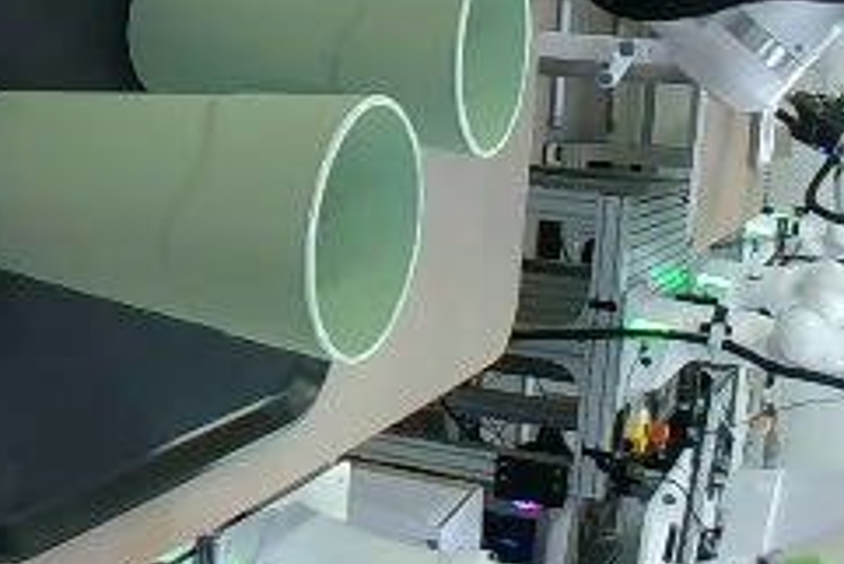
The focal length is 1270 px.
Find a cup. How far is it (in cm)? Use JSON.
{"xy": [253, 218], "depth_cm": 37.3}
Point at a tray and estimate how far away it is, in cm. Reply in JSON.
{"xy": [64, 404], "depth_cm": 52.3}
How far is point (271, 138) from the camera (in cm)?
38.3
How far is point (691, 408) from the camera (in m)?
2.823
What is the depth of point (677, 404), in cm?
275.0
